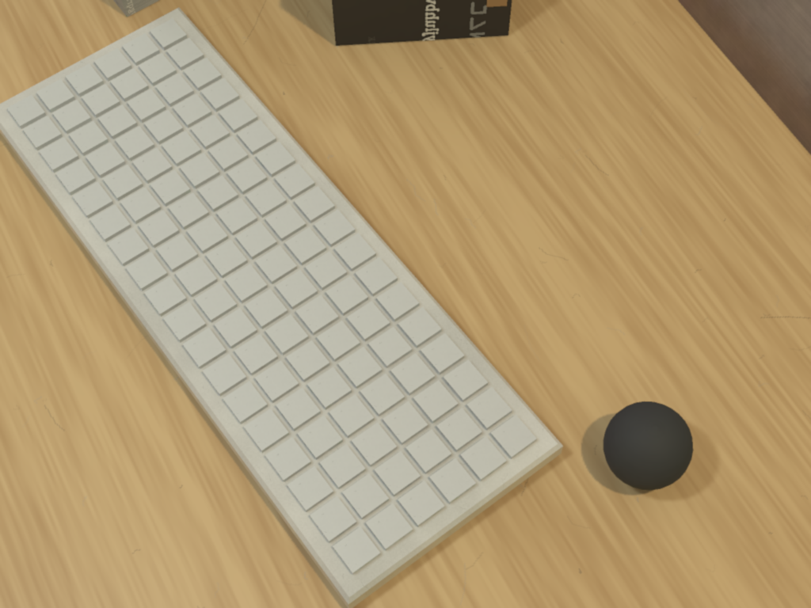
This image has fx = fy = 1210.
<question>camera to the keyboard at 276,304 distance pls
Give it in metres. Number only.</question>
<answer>0.628</answer>
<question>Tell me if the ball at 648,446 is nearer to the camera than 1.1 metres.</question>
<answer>Yes.</answer>
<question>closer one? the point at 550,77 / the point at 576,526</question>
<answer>point at 576,526</answer>
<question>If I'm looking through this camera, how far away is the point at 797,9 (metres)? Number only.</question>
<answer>1.154</answer>
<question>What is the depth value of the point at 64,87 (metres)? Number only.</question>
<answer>0.698</answer>
